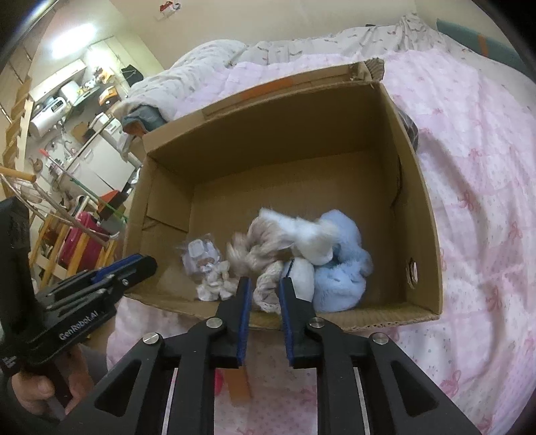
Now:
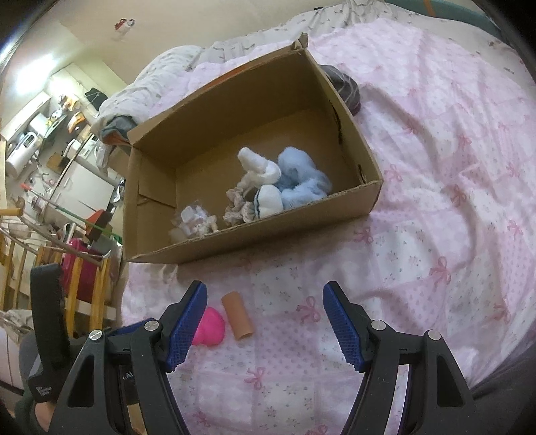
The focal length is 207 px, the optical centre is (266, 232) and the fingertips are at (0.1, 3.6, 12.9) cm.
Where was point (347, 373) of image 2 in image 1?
out of view
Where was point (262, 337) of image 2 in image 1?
[257, 404]
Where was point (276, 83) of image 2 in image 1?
[334, 115]
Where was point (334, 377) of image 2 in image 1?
out of view
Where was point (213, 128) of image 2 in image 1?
[245, 152]
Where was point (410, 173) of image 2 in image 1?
[455, 260]
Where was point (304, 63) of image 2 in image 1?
[375, 99]
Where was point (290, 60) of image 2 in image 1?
[358, 91]
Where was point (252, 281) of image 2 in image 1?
[258, 349]
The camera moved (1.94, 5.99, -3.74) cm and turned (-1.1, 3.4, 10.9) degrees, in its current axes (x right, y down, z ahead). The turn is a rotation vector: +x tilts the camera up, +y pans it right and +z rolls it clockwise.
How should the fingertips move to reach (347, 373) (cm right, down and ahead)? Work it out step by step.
Match in image 1: out of view, so can't triangulate
Depth by eye ≈ 13.4 cm
Right of the camera ≈ 6.9 cm
Down from the camera ≈ 11.9 cm
Offset = (right, down, depth) − fingertips = (6.9, 11.9, 13.4) − (0.1, 3.6, 12.9) = (6.8, 8.3, 0.5) cm
Is that point where the fingertips would close? no
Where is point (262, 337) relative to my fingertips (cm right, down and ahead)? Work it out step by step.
Match in image 1: (257, 404)
Lens distortion: too large to triangulate
Depth by eye ≈ 19.1 cm
Right of the camera ≈ -0.4 cm
Down from the camera ≈ 10.7 cm
Offset = (right, down, depth) − fingertips = (-0.4, 10.7, 19.1) − (0.1, 3.6, 12.9) = (-0.5, 7.1, 6.2) cm
Is that point where the fingertips would close? no
